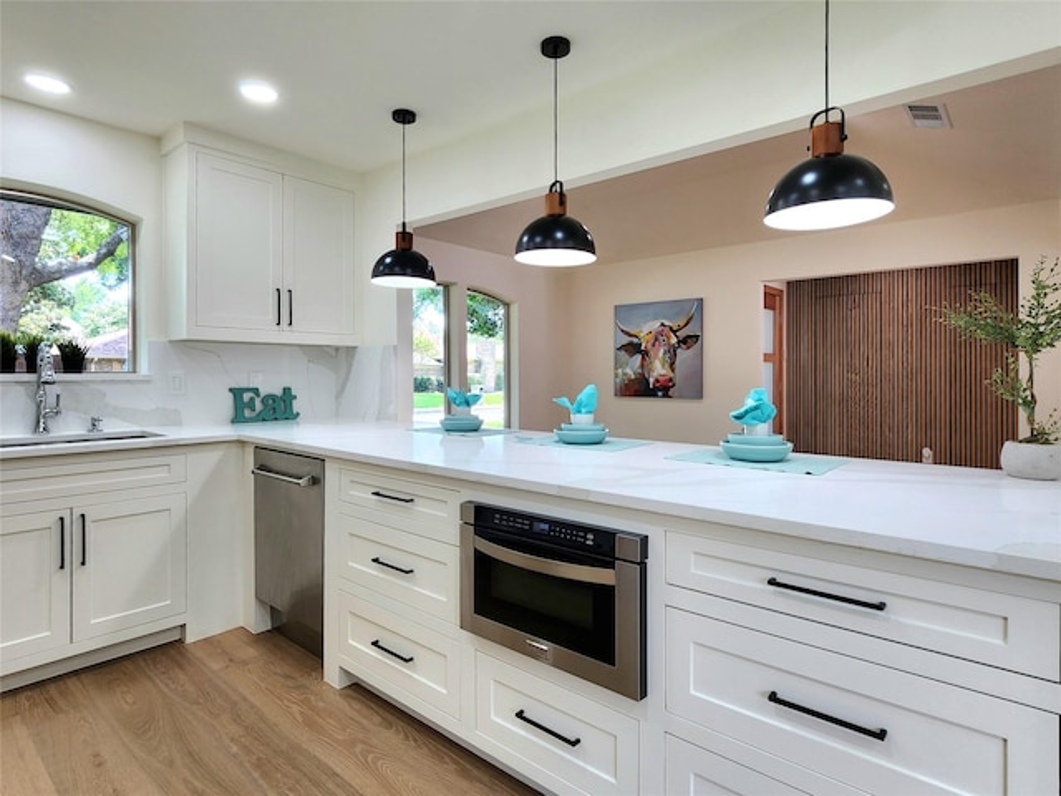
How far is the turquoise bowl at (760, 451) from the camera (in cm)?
197.0
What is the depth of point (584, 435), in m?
2.475
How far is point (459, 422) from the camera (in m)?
2.957
